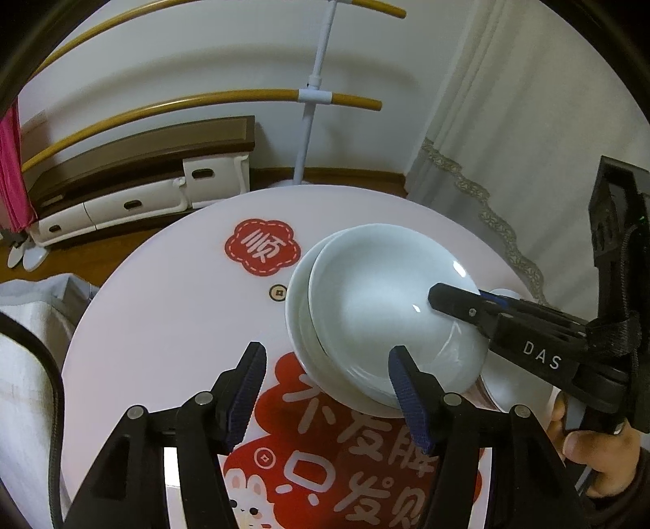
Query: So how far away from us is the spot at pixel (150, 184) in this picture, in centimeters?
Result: 85.2 cm
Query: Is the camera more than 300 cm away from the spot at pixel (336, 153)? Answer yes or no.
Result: no
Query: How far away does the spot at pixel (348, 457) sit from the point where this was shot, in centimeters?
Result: 15.9 cm
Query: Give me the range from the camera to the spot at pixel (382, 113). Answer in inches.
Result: 47.4 in
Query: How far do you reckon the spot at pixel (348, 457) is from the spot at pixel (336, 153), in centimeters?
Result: 155.2 cm
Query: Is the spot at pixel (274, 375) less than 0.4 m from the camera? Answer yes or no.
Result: yes
